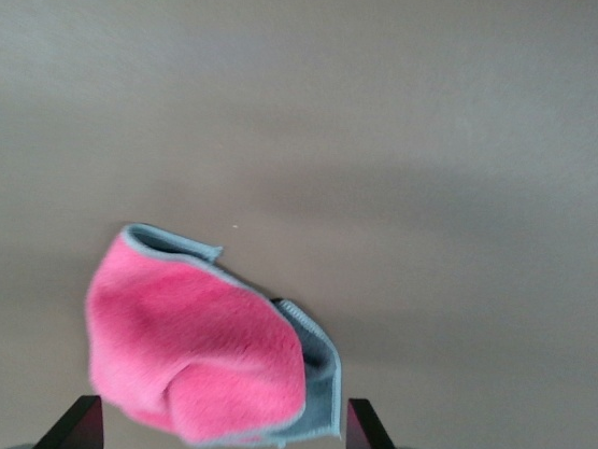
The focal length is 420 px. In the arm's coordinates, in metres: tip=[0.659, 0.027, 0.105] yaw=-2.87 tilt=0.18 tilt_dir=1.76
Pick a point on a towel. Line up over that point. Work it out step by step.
Towel: pixel (209, 363)
Where the gripper would land: (236, 330)
Gap right in the image ≈ -0.014 m
Gap up in the image ≈ -0.014 m
Image right, in the arm's axes = (cos(yaw), sin(yaw)) = (cos(-2.87), sin(-2.87)) = (-0.963, -0.268)
Image up, in the arm's axes = (-sin(yaw), cos(yaw)) = (0.268, -0.963)
Move = gap right × image right + gap up × image up = -0.014 × (-0.963, -0.268) + (-0.014) × (0.268, -0.963) = (0.010, 0.017) m
Goal = tip + move = (0.659, 0.027) + (0.010, 0.017) = (0.669, 0.044) m
Length of the move = √(0.010² + 0.017²) = 0.01972 m
Lined up before moving (within 0.02 m)? 0.01972 < 0.02, so yes
